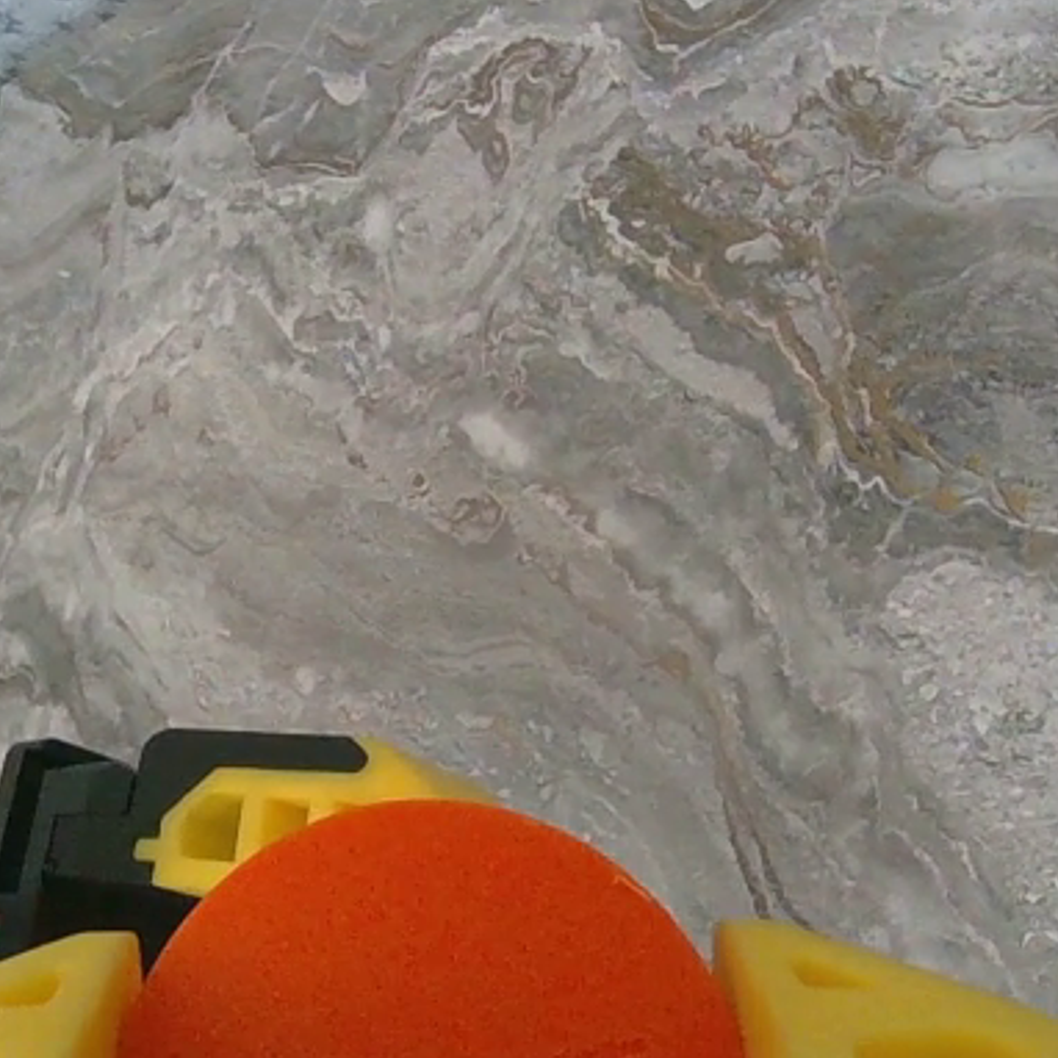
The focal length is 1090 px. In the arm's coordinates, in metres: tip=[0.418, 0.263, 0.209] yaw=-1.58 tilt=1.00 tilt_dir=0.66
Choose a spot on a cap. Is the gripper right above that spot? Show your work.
Cap: at (433, 1045)
Where the gripper would land: (420, 986)
Error right in the image: about 0.015 m
Error up in the image: about -0.002 m
Image right, in the arm's axes = (cos(yaw), sin(yaw)) = (cos(-1.58), sin(-1.58)) = (-0.009, -1.000)
Image up, in the arm's axes = (-sin(yaw), cos(yaw)) = (1.000, -0.009)
Move = error right * image right + error up * image up = 0.015 * (-0.009, -1.000) + (-0.002) * (1.000, -0.009) = (-0.002, -0.015) m
Goal = tip + move = (0.418, 0.263) + (-0.002, -0.015) = (0.416, 0.248) m
Distance to move = sqrt((-0.002)^2 + (-0.015)^2) = 0.015 m
Lined up (within 0.02 m)? 0.015 < 0.02, so yes
